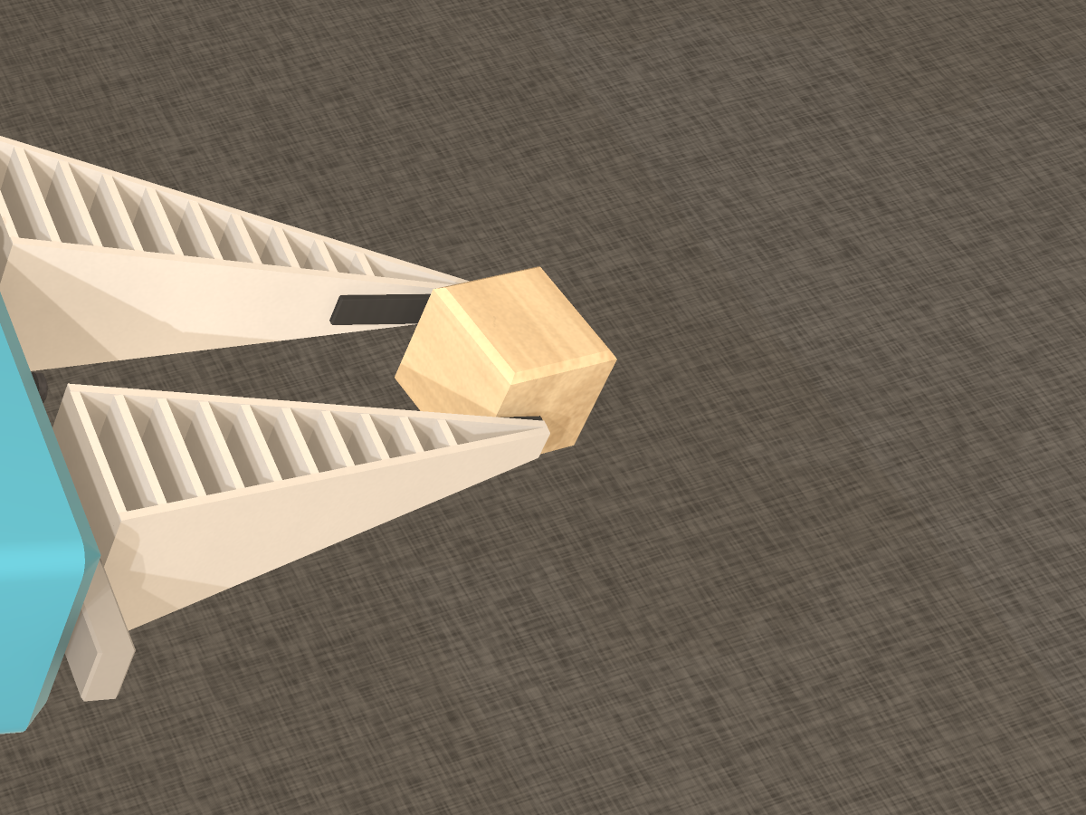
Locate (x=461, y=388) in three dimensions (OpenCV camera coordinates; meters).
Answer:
(-0.014, -0.003, 0.525)

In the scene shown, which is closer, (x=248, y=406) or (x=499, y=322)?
(x=248, y=406)

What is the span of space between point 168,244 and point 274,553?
0.06 metres

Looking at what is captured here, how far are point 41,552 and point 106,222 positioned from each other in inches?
3.69

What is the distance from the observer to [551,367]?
521mm

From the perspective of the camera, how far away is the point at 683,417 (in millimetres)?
1640

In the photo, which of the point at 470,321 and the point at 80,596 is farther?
the point at 470,321

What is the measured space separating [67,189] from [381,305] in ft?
0.20

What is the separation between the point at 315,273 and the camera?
1.715 ft

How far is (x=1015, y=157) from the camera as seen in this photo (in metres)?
1.81

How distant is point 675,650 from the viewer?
1.51m

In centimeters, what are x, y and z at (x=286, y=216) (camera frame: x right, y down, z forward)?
(-15.0, -11.1, 178.1)

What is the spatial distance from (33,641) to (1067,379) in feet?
4.15

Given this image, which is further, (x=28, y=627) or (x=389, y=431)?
(x=389, y=431)

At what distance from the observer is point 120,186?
51.8 centimetres

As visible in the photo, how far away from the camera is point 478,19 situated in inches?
76.21

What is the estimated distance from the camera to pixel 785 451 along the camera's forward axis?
5.308 feet
